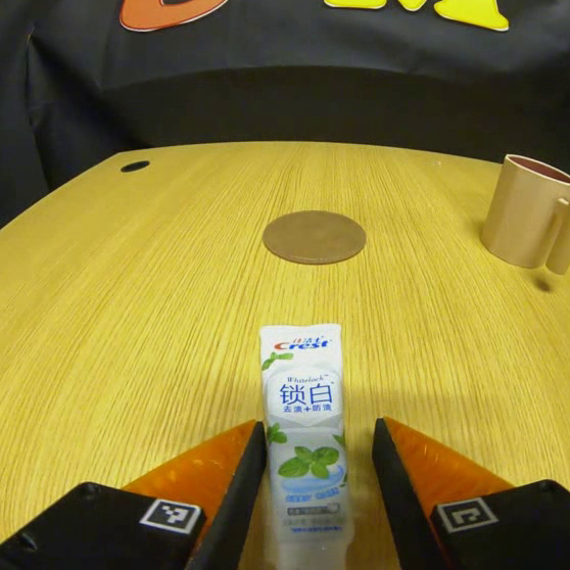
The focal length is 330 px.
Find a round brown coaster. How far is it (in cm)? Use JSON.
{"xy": [314, 236], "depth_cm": 29.7}
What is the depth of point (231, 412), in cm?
15.8
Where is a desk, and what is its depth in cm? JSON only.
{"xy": [82, 329], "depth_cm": 19.2}
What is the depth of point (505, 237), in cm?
27.3
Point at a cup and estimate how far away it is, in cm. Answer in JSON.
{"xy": [525, 211], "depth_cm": 24.3}
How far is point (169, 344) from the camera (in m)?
0.190
